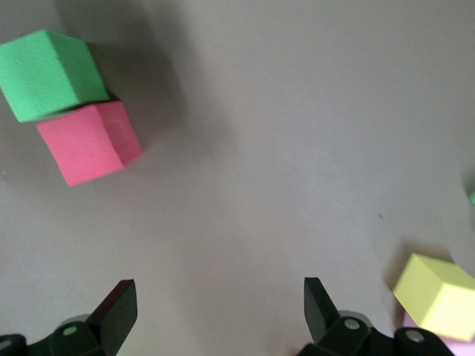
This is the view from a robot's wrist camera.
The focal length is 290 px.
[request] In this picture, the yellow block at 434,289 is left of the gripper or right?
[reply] The yellow block at 434,289? right.
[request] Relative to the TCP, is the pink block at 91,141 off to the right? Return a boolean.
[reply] False
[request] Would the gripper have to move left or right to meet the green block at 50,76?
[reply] My answer: left.
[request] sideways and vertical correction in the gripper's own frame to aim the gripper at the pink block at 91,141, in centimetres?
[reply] Aligning the claw with the pink block at 91,141 in gripper coordinates takes 12.3 centimetres to the left and 8.3 centimetres up.
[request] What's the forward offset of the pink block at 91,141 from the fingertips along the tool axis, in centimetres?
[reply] 10.9 centimetres along the approach axis.
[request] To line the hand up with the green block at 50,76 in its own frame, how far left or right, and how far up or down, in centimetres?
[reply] Go 15.1 centimetres to the left and 13.8 centimetres up.
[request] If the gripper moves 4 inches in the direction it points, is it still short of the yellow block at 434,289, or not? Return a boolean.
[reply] True
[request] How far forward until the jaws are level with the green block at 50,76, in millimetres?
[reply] 99 millimetres more.
